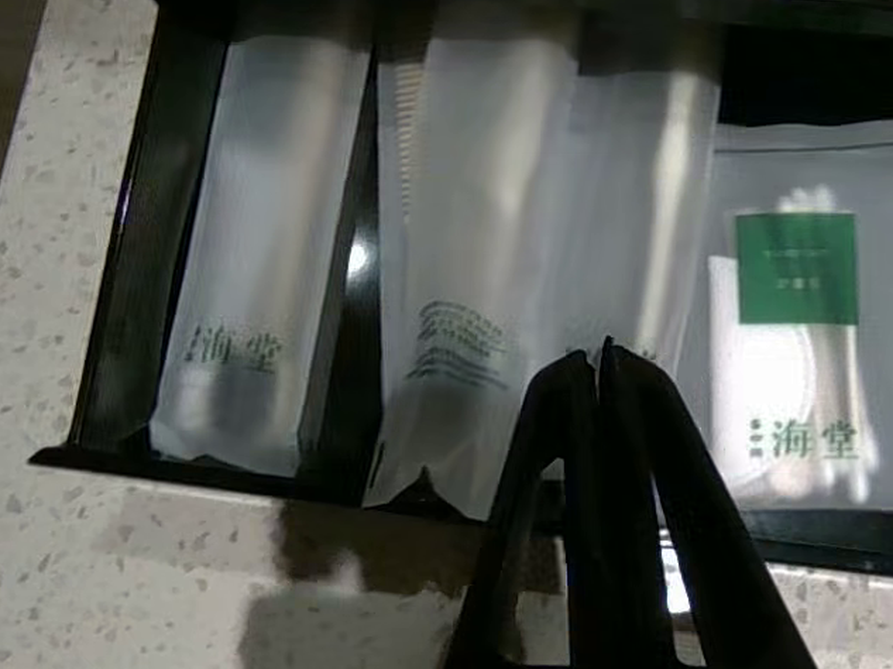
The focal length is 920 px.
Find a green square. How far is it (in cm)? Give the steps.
Location: (793, 244)
Opposite edges: (738, 268), (855, 268)
Apparent span = 855 - 738 = 117 px
Actual span: about 2.8 cm
Distance from the camera = focal length * actual span / apparent span = 920 * 2.8 / 117 = 22.0 cm
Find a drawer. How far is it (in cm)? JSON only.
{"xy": [849, 47], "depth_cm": 20.8}
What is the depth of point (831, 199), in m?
0.224
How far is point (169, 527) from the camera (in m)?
0.240
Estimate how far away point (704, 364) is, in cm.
21.9
